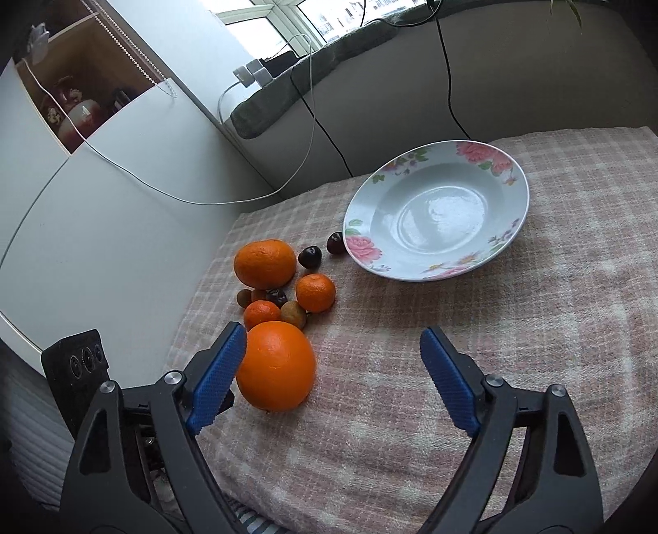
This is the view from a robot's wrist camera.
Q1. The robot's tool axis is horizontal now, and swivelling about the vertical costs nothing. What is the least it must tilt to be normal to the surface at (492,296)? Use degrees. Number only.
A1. 90

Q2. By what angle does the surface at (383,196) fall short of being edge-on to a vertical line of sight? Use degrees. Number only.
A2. 55

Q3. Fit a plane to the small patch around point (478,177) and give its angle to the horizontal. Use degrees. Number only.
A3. 29

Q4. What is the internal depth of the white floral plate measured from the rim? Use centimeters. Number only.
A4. 2.9

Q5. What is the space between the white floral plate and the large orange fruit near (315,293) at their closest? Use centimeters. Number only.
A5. 3.0

